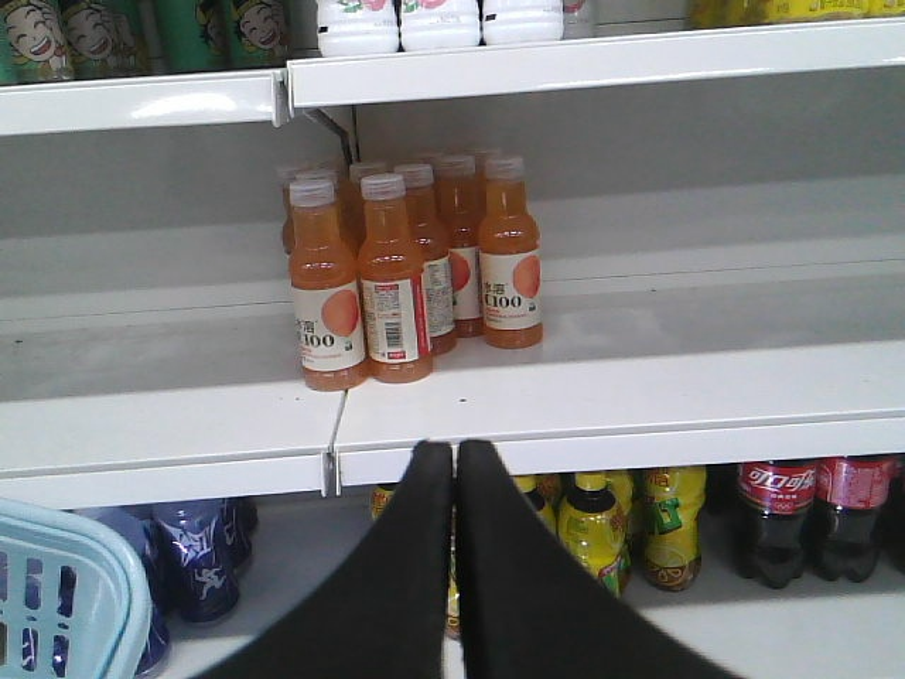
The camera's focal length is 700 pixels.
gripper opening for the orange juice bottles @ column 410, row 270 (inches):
2
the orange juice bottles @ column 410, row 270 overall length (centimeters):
20
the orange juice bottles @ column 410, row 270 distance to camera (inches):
26
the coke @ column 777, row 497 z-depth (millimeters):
752
